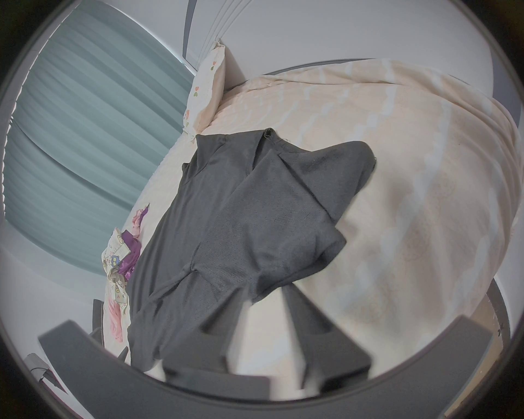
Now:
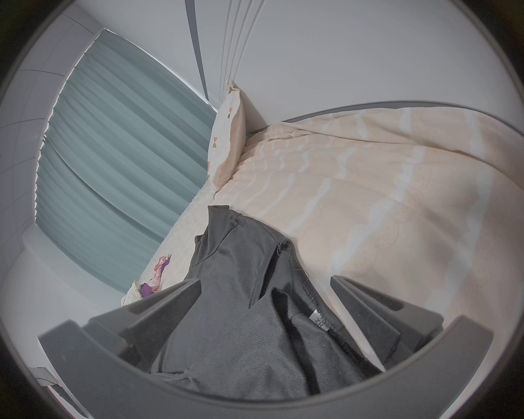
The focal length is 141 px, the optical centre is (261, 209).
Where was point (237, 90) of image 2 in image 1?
[222, 46]
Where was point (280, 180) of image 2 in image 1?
[260, 111]
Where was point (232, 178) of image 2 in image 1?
[210, 124]
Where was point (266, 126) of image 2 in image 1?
[244, 81]
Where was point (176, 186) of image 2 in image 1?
[145, 149]
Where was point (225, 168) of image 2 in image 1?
[205, 115]
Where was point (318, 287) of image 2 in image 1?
[294, 143]
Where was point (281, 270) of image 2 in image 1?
[267, 147]
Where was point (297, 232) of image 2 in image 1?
[277, 128]
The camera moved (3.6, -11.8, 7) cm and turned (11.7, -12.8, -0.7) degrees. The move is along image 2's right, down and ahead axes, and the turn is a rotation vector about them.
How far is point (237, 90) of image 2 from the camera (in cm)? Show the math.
In image 1: (222, 46)
Lens distortion: too large to triangulate
Depth by eye ≈ 40.1 cm
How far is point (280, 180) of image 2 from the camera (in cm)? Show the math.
In image 1: (260, 111)
Lens distortion: too large to triangulate
Depth by eye ≈ 26.4 cm
